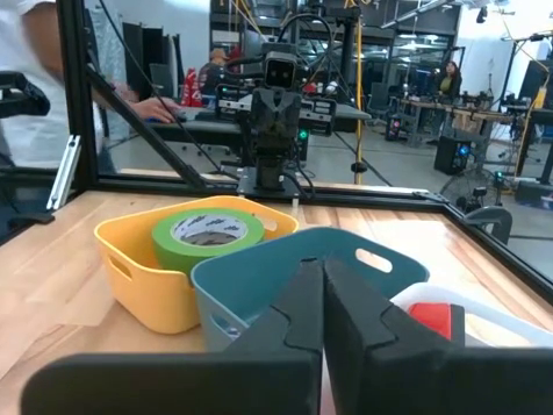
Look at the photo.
Tell me if point (146, 257) is beyond 0.7 m from the camera.
no

Give me the direct distance from point (462, 192) to point (294, 61).
2.481 m

What's the distance from my viewpoint to point (402, 35)?
Estimated at 5.260 m.

Am I right that point (462, 192) is closer to the camera than point (57, 194), or not?
no

Which is closest to the camera between point (428, 251) and point (395, 33)?
The closer one is point (428, 251).

Is point (294, 61) less than 0.3 m from the camera?
no

What's the length of the vector from point (395, 33) to point (146, 257)?
I'd say 5.781 m.

